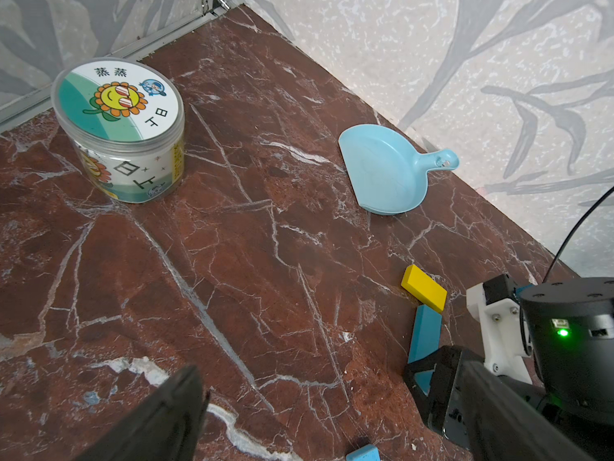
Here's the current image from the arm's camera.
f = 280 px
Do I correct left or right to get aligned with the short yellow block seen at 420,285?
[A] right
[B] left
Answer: A
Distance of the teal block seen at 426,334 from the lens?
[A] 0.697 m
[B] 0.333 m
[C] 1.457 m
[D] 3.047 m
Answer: B
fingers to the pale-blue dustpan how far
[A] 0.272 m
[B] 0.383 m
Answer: B
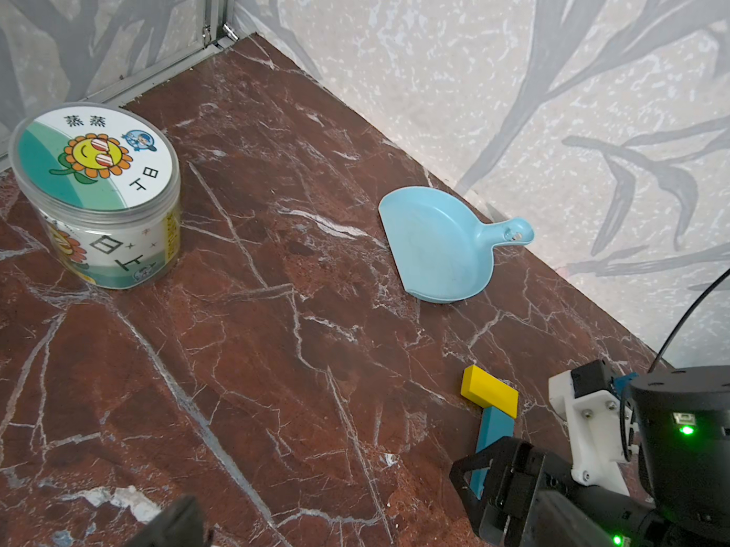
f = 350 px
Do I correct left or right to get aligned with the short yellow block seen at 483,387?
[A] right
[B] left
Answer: A
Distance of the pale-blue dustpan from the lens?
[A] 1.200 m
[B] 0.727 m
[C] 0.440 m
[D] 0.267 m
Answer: C
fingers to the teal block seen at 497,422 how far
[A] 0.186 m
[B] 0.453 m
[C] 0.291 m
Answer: C
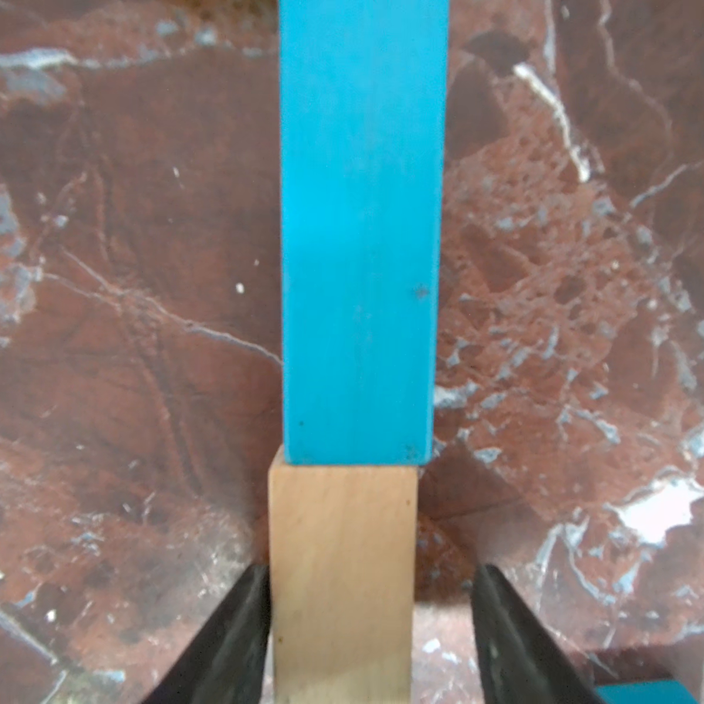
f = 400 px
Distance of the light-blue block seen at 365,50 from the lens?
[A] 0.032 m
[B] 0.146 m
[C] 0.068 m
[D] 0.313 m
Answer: C
